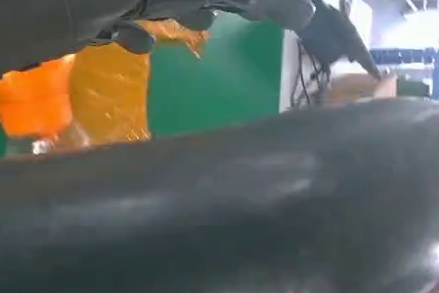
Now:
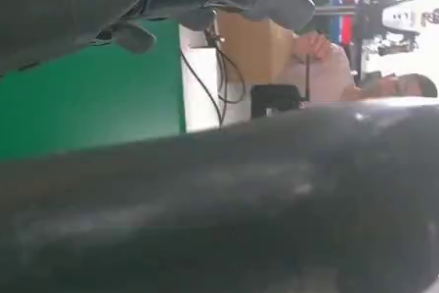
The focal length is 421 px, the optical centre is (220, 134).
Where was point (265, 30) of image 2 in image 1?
hidden
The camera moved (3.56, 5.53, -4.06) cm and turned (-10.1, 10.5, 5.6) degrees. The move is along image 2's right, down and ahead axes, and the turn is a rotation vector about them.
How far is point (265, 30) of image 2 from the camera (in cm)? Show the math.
In image 1: hidden, so can't triangulate
Estimated depth ≈ 91.8 cm
